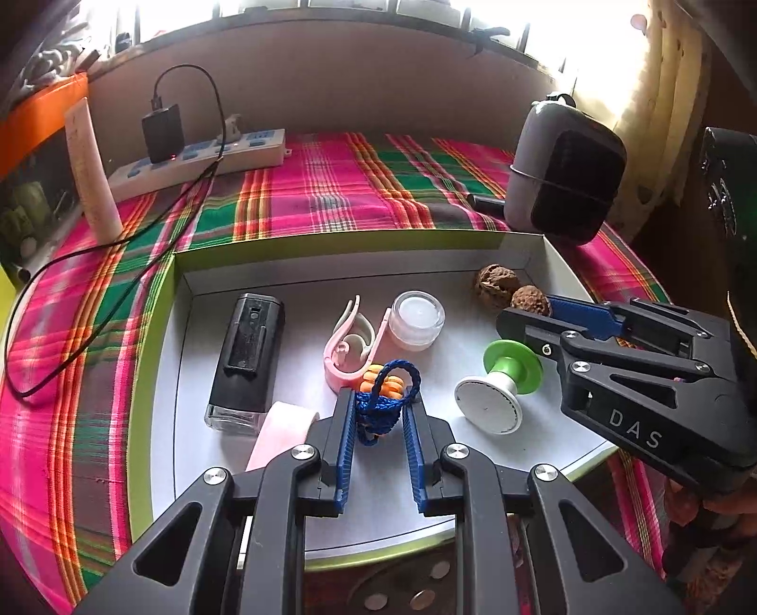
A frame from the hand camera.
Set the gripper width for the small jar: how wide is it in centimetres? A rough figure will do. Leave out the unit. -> 3
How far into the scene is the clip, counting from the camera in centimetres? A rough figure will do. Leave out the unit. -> 14
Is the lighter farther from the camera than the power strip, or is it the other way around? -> power strip
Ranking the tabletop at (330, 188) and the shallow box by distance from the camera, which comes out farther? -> tabletop
